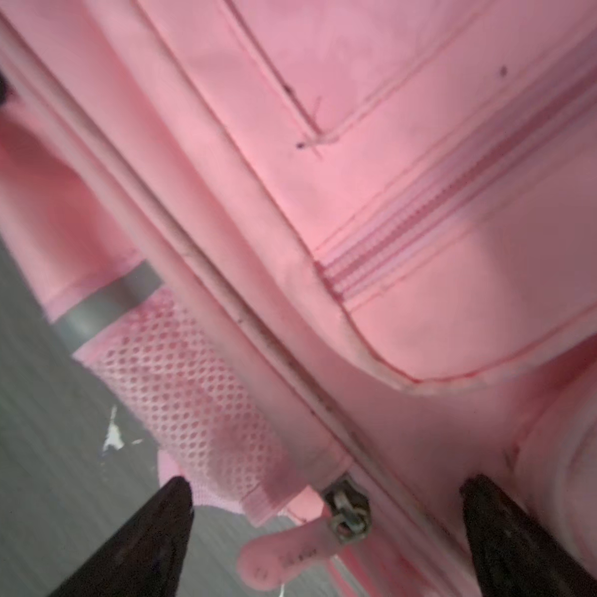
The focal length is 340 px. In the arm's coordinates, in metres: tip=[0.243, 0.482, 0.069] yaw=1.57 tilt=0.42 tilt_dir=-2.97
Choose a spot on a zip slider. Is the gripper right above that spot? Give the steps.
Zip slider: pixel (297, 544)
Where the gripper would land: (357, 494)
Gap right in the picture ≈ -0.015 m
Gap up in the picture ≈ -0.010 m
Picture right, in the arm's axes = (cos(yaw), sin(yaw)) = (cos(1.57), sin(1.57)) = (0.001, 1.000)
Picture up, in the arm's axes = (-sin(yaw), cos(yaw)) = (-1.000, 0.001)
Move = gap right × picture right + gap up × picture up = -0.015 × (0.001, 1.000) + (-0.010) × (-1.000, 0.001) = (0.010, -0.015) m
Target = tip + move = (0.243, 0.482) + (0.010, -0.015) = (0.253, 0.467) m
Length of the move = √(0.010² + (-0.015)²) = 0.018 m
Lined up (within 0.02 m)? 0.018 < 0.02, so yes
